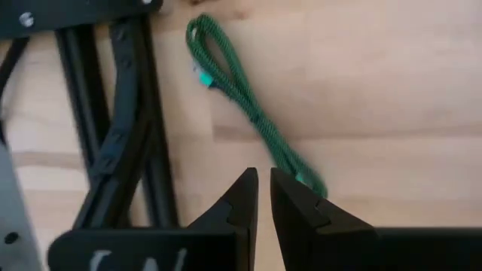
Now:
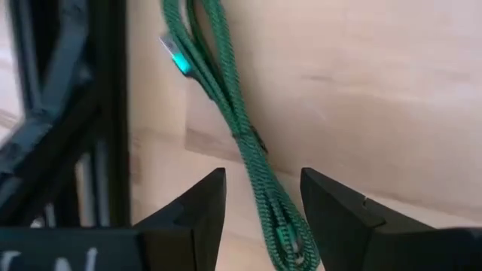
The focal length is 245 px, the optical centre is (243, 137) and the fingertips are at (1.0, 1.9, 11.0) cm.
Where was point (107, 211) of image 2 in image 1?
[162, 207]
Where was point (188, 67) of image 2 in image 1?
[211, 80]
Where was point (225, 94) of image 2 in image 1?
[242, 92]
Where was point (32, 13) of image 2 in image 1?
[85, 67]
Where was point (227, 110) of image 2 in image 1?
[245, 103]
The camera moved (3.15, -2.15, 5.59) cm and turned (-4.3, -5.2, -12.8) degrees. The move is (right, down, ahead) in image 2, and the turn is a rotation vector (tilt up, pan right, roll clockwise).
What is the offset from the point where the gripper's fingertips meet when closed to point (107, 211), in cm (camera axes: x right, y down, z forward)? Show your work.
Match in image 1: (162, 207)
Lens distortion: small
Without the rotation = (162, 207) rotated by (4.3, 5.2, 12.8) degrees = (176, 170)
Shift in x = 176 - 107 = 69 px
Pixels from centre = 176 - 243 = -67 px
Depth = (focal length * move right - pixels from centre * move ahead) / shift = (245 * 3.15 - (-67) * 5.59) / 69 = (771.75 - (-374.53)) / 69 = 1146.28 / 69 = 16.6 cm
Right of the camera = (x - centre x) * depth / focal length = (107 - 243) * 16.6 / 245 = -9.2 cm
Down from the camera = (y - centre y) * depth / focal length = (211 - 137) * 16.6 / 245 = 5.0 cm
From the fingertips = (right, down, depth) - fingertips = (-9.2, 5.0, 16.6) - (1.0, 1.9, 11.0) = (-10.2, 3.1, 5.6) cm
Between the fingers? no
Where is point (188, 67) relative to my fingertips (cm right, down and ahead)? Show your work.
Match in image 1: (211, 80)
Lens distortion: small
Without the rotation = (211, 80) rotated by (4.3, 5.2, 12.8) degrees = (248, 57)
Shift in x = 248 - 188 = 60 px
Pixels from centre = 248 - 243 = 5 px
Depth = (focal length * move right - pixels from centre * move ahead) / shift = (245 * 3.15 - 5 * 5.59) / 60 = (771.75 - 27.95) / 60 = 743.8 / 60 = 12.4 cm
Right of the camera = (x - centre x) * depth / focal length = (188 - 243) * 12.4 / 245 = -2.8 cm
Down from the camera = (y - centre y) * depth / focal length = (67 - 137) * 12.4 / 245 = -3.5 cm
From the fingertips = (right, down, depth) - fingertips = (-2.8, -3.5, 12.4) - (1.0, 1.9, 11.0) = (-3.8, -5.4, 1.4) cm
Between the fingers? no
